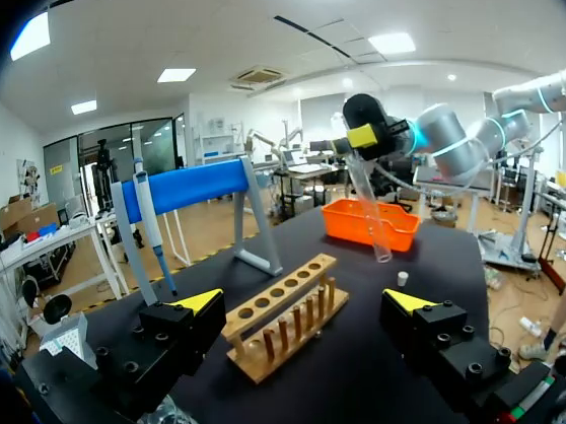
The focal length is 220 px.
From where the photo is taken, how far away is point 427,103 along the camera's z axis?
3707 millimetres

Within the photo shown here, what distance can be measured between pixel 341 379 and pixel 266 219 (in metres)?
0.353

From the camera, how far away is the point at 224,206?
413.6 cm

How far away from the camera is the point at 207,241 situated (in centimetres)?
257.8

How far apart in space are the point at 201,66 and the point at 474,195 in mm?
4091

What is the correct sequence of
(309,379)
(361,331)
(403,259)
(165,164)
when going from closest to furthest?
(309,379) → (361,331) → (403,259) → (165,164)

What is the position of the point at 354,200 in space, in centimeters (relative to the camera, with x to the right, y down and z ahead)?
(24.7, -4.1, 71.9)

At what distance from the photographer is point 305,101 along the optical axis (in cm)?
587.9

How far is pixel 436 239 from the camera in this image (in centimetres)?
55.1

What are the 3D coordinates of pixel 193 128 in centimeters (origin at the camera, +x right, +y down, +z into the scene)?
(-207.7, -189.5, 436.4)

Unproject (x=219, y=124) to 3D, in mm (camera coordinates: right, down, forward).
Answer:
(-1491, -2014, 4547)

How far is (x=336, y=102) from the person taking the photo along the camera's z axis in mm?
5285

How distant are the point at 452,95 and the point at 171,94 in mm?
6384

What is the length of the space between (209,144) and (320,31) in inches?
136.61

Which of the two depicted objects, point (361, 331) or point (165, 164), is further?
point (165, 164)

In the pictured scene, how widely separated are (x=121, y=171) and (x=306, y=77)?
4.973 m

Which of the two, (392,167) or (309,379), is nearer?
(309,379)

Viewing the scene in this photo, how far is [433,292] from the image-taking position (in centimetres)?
34.4

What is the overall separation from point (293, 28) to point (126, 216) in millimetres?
2898

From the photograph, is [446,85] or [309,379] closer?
[309,379]

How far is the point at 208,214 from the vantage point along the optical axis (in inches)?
144.81

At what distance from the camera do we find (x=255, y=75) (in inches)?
145.31

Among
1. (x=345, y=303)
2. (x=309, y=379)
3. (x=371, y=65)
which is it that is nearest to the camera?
(x=309, y=379)
